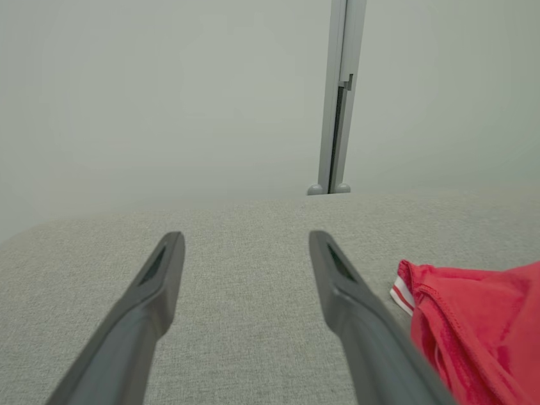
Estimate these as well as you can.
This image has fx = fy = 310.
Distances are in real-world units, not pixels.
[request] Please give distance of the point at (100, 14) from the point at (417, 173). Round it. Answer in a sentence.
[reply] My estimate is 32 inches.
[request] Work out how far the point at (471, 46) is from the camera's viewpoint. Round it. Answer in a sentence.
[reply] The camera is 28 inches from the point at (471, 46).
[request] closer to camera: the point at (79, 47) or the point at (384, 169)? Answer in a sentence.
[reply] I'd say the point at (79, 47).
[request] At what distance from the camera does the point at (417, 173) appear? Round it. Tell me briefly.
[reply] 33 inches, roughly.
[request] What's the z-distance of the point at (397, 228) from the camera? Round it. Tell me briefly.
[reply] 15 inches.
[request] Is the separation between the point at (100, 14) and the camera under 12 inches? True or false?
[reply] False
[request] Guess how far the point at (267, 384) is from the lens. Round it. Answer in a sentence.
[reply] The point at (267, 384) sits about 8 inches away.
